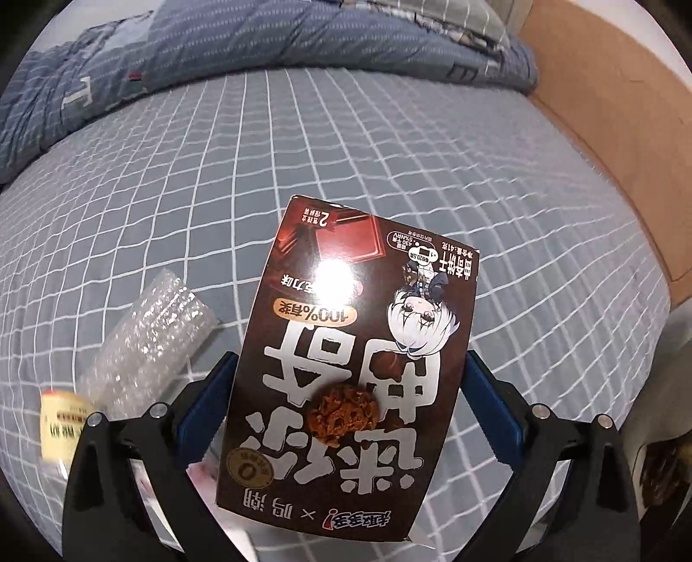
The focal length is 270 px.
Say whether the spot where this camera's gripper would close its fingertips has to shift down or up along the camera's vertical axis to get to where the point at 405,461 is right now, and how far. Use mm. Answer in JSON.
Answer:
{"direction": "down", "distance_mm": 33}

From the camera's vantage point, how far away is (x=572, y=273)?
0.270 m

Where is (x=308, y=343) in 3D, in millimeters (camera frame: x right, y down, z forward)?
(-16, 22, 95)

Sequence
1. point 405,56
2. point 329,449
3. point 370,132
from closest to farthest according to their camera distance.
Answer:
point 329,449 < point 370,132 < point 405,56

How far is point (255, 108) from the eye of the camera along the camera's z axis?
34.3cm

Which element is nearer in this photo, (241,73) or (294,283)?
(294,283)

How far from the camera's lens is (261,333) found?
0.094 metres

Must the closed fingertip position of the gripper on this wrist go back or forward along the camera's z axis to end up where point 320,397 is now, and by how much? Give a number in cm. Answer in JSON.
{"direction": "back", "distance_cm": 4.0}

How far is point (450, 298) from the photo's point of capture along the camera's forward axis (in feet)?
0.352

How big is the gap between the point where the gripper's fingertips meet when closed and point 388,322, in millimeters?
38

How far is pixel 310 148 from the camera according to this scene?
0.966 ft

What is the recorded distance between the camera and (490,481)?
0.463ft

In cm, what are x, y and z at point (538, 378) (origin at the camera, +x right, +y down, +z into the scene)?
(17.6, 9.1, 19.5)

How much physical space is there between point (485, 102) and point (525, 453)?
881mm

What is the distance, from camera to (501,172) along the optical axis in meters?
0.349

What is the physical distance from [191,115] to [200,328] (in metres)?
0.383

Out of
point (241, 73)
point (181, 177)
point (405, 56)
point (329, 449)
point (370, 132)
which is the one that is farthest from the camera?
point (405, 56)

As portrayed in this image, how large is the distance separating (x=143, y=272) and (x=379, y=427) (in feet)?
0.712

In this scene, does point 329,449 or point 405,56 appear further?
point 405,56

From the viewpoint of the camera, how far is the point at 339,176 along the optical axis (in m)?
0.272

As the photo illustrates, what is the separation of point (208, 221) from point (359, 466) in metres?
0.225

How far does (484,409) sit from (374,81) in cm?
65.7

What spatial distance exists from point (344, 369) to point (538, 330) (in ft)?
0.762

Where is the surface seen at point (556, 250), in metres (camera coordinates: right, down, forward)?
(0.277, -0.043, 0.284)

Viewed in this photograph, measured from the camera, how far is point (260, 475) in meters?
0.077

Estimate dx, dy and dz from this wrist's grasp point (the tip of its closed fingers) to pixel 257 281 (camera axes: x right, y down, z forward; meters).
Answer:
(-0.074, -0.037, 0.064)

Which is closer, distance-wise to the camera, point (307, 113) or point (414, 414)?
point (414, 414)
